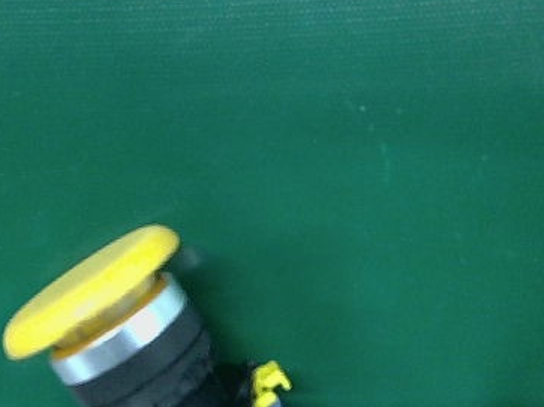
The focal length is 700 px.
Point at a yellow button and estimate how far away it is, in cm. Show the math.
Position in the image: (116, 274)
Endpoints: (6, 352), (178, 238)
Size in the image = √((178 - 6)² + (352 - 238)²) = 206 px
True size ≈ 4.0 cm
Depth = focal length · true size / size in the image = 700 · 4.0 / 206 = 13.6 cm
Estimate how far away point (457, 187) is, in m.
0.14
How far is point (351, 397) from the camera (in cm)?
14.9
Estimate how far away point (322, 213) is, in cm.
14.2
